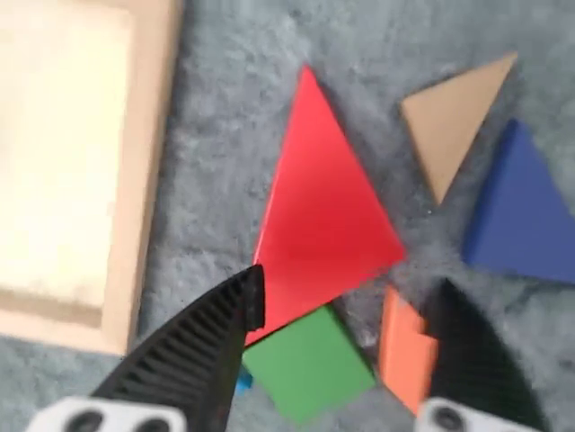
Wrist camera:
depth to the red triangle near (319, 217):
13 centimetres
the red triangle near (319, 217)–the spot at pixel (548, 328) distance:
9 centimetres
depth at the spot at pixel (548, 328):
15 centimetres
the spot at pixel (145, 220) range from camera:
13 centimetres
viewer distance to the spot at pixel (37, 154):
13 centimetres
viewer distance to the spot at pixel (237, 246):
14 centimetres
